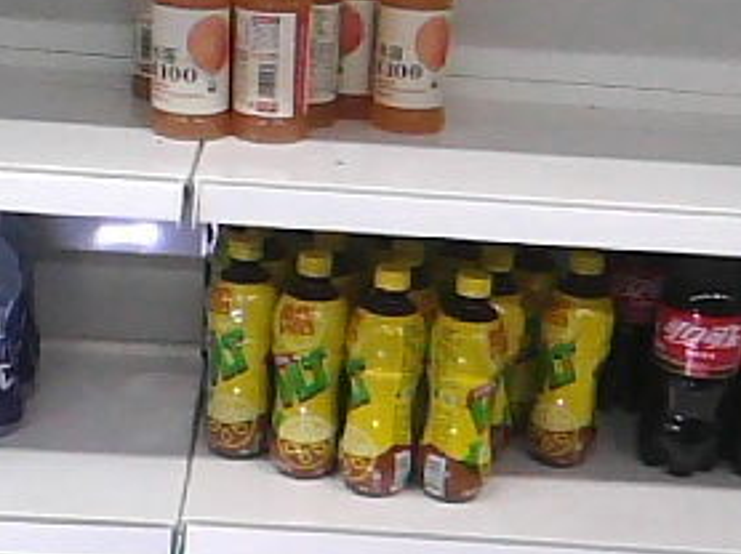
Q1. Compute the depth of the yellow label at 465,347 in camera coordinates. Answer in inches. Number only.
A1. 43.0

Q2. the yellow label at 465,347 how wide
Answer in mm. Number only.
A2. 54

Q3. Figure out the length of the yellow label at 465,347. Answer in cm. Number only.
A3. 12.0

